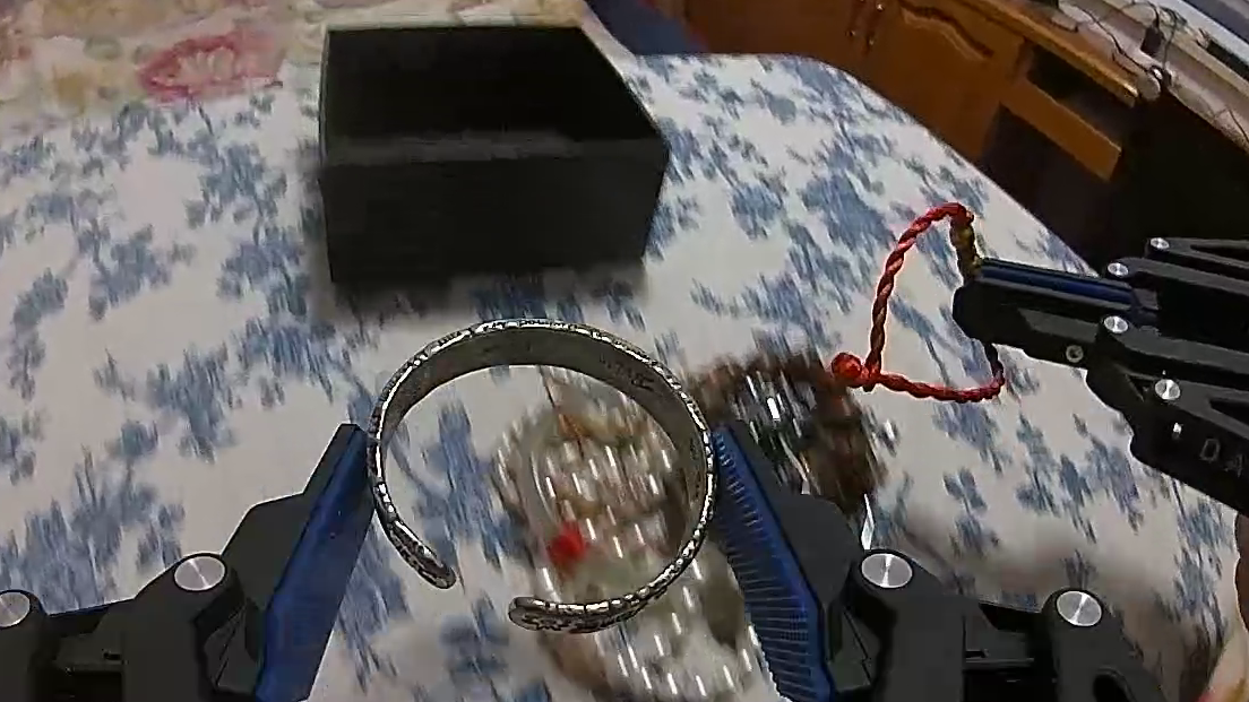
**Question:** On the image's horizontal axis, does the black box at pixel column 498, row 157 fall left or right of the cluttered wooden sideboard at pixel column 1039, row 65?
**Answer:** left

**Question:** When the black box at pixel column 498, row 157 is the comparison point, does the cluttered wooden sideboard at pixel column 1039, row 65 sit farther from the camera or closer to it?
**Answer:** farther

**Question:** From what you can see, is the black box at pixel column 498, row 157 too wide to fit between fingers opened to 20 centimeters?
**Answer:** no

